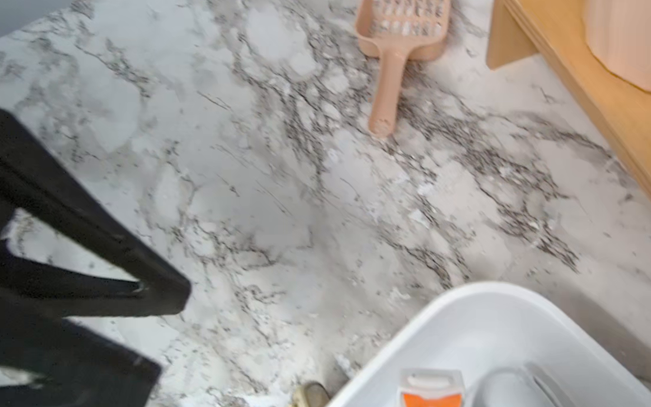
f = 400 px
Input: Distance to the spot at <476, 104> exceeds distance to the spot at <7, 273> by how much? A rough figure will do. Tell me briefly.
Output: The extra depth of the spot at <476, 104> over the spot at <7, 273> is 0.19 metres.
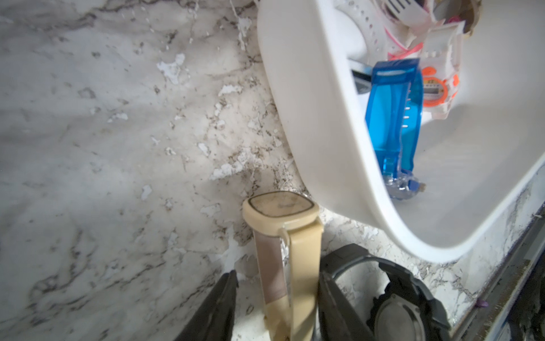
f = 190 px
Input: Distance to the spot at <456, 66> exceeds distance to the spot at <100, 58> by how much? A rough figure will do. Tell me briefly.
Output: The extra depth of the spot at <456, 66> over the spot at <100, 58> is 0.05 metres.
